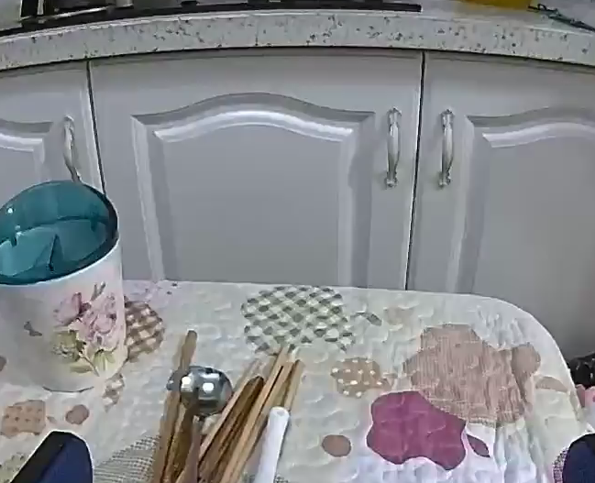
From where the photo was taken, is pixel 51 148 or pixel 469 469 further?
pixel 51 148

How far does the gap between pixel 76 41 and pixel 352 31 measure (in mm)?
358

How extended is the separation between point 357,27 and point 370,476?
1.686 feet

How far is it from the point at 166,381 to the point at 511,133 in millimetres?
552

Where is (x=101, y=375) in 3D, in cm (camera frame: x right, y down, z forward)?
(-16.6, 11.1, 44.7)

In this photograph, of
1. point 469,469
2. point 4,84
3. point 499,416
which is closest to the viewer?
point 469,469

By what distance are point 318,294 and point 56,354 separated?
0.262 meters

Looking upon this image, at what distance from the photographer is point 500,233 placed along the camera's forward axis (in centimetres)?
79.6

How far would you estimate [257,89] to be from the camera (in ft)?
2.372

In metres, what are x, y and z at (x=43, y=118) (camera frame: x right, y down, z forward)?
(-0.368, -0.182, 0.750)

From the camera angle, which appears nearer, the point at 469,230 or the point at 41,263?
the point at 41,263

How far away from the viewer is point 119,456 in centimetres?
37.8

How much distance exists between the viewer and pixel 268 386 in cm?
43.5

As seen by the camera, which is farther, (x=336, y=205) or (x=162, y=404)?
(x=336, y=205)

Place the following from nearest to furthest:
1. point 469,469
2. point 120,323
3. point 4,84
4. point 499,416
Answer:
1. point 469,469
2. point 499,416
3. point 120,323
4. point 4,84

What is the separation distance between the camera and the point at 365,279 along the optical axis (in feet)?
2.784

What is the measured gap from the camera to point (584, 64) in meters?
0.663

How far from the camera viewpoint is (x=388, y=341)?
1.631 feet

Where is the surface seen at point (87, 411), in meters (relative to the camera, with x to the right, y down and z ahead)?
(-0.170, 0.134, 0.419)

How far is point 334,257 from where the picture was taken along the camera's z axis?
83.1 cm

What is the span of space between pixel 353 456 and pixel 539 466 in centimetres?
13.5

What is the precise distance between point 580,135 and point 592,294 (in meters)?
0.281

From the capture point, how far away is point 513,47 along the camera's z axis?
648 millimetres
